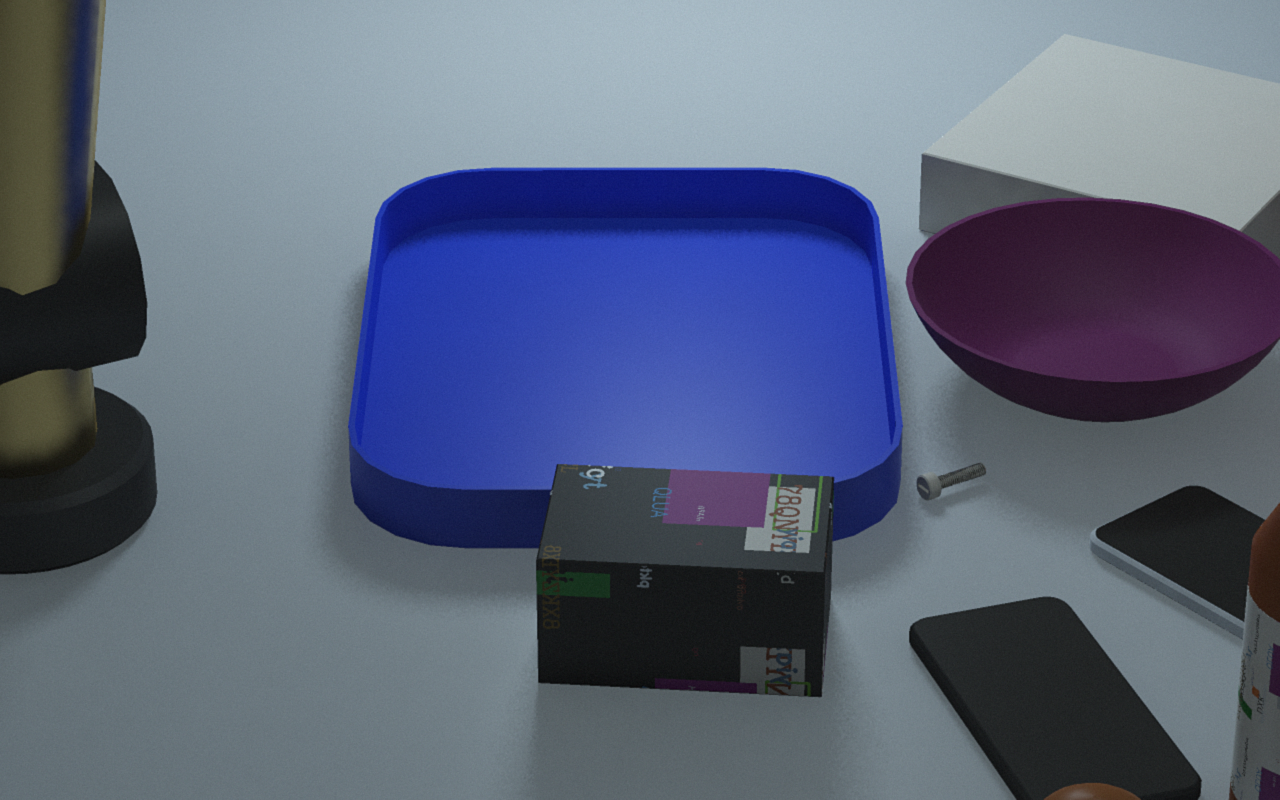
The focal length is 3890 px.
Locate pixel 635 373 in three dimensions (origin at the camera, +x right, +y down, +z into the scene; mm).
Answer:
(-2, -12, 1769)

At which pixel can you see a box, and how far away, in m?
(685, 580), 1.525 m

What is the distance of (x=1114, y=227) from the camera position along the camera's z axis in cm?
182.2

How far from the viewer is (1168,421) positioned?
1.737 metres

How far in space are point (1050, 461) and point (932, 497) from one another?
0.065 meters

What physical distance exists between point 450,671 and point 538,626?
0.046 meters

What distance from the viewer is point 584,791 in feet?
4.897

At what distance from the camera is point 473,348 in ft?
5.871

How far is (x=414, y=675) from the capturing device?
5.124 feet

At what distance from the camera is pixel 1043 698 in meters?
1.532

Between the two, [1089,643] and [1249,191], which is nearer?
[1089,643]

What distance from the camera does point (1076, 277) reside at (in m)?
1.819

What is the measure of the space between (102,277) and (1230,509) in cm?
48.5

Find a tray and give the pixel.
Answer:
(618, 342)

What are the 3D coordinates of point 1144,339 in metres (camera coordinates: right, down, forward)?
(0.232, -0.028, 1.794)

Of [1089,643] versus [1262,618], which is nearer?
[1262,618]

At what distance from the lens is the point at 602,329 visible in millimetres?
1805

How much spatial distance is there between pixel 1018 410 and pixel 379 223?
0.320 meters

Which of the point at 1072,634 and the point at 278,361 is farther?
the point at 278,361
